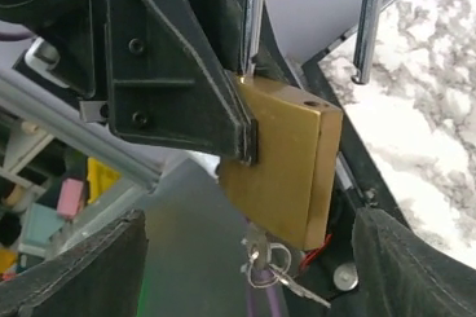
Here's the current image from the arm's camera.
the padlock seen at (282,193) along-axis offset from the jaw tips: 1 centimeter
